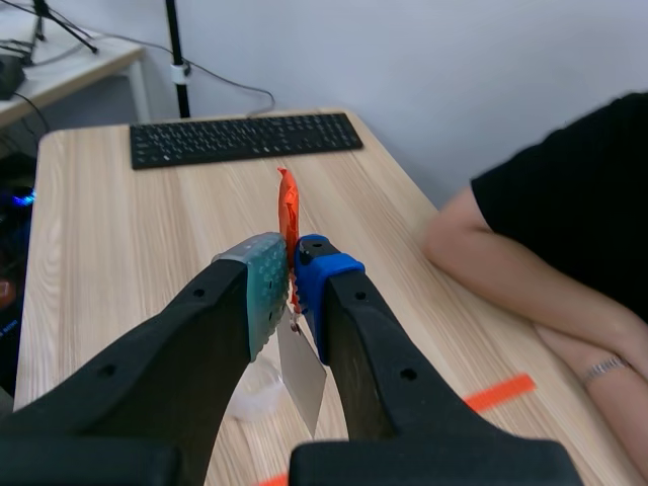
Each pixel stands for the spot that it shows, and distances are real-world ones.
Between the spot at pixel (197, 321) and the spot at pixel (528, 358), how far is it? Just about 518 mm.
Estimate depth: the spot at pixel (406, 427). Estimated at 56 mm.
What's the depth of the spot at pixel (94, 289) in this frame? 483 mm from the camera.
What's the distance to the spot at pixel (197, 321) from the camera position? I'd estimate 79 mm.
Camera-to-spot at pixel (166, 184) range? It's about 631 mm away.
